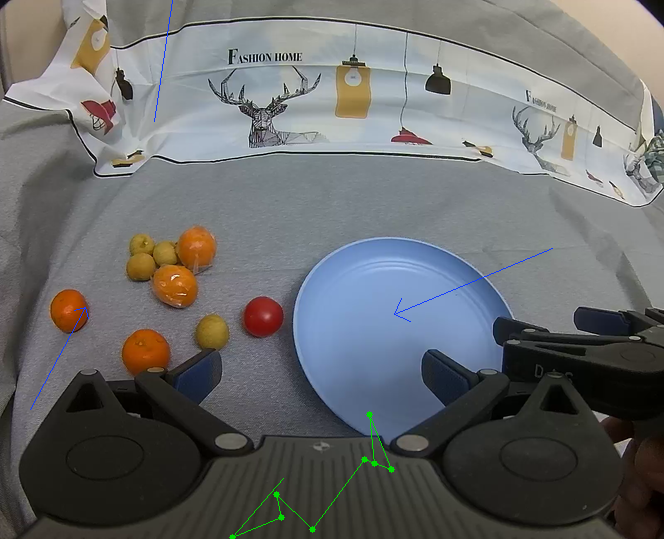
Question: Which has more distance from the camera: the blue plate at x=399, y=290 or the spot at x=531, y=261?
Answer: the spot at x=531, y=261

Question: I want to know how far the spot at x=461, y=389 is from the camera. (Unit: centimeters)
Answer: around 9.8cm

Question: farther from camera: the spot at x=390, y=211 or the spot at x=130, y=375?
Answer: the spot at x=390, y=211

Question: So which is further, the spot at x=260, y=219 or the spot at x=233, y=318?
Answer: the spot at x=260, y=219

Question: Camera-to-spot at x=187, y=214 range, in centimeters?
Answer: around 32.2cm

